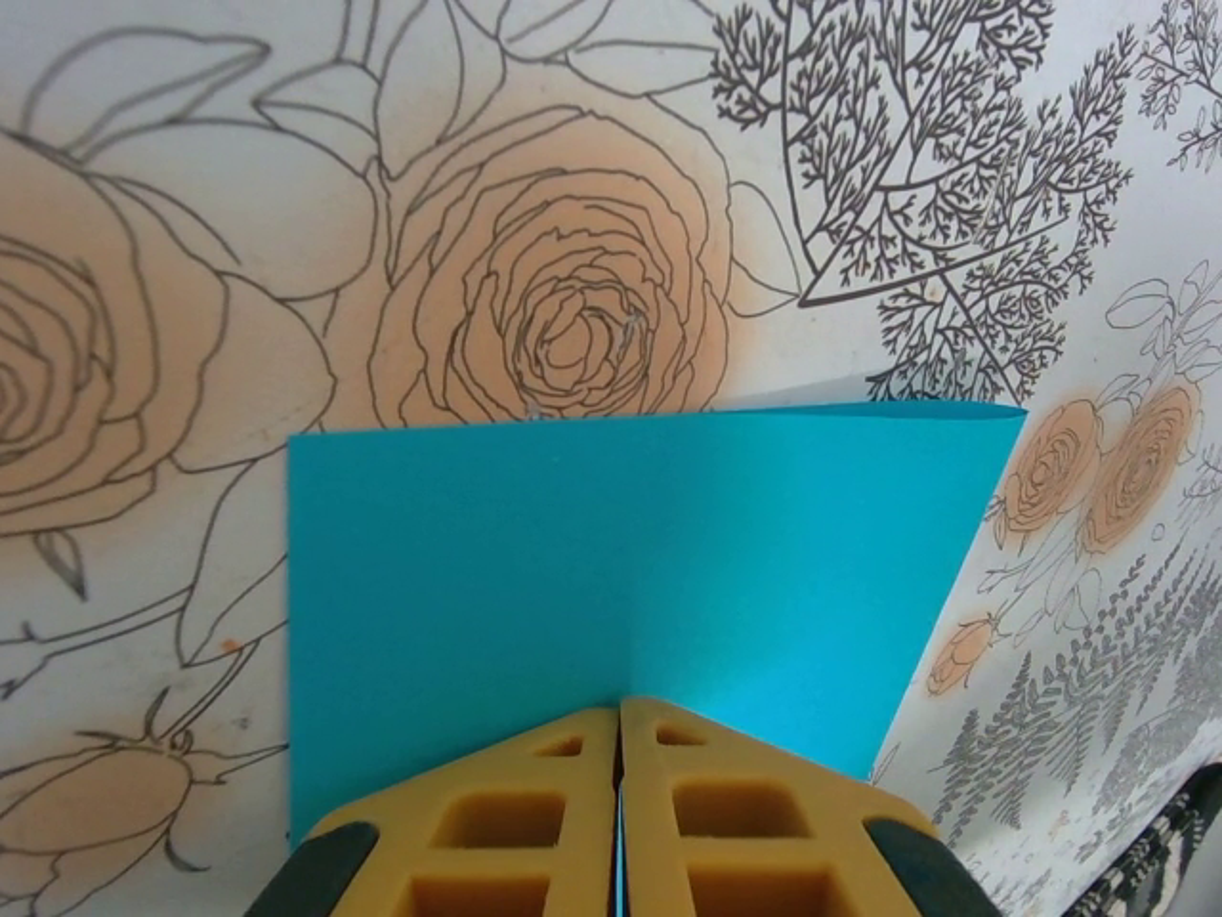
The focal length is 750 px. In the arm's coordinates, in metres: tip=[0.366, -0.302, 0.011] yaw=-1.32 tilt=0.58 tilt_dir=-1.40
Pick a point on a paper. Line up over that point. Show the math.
Paper: at (749, 568)
Where the gripper would land: (613, 733)
Error right in the picture ≈ 0.018 m
Error up in the picture ≈ 0.019 m
Picture right, in the arm's axes = (cos(yaw), sin(yaw)) = (cos(-1.32), sin(-1.32)) = (0.248, -0.969)
Picture up, in the arm's axes = (-sin(yaw), cos(yaw)) = (0.969, 0.248)
Move = error right * picture right + error up * picture up = 0.018 * (0.248, -0.969) + 0.019 * (0.969, 0.248) = (0.023, -0.013) m
Goal = tip + move = (0.366, -0.302) + (0.023, -0.013) = (0.389, -0.315) m
Length of the move = sqrt(0.023^2 + (-0.013)^2) = 0.026 m
Lined up to begin with (within 0.02 m)? 0.026 >= 0.02, so no
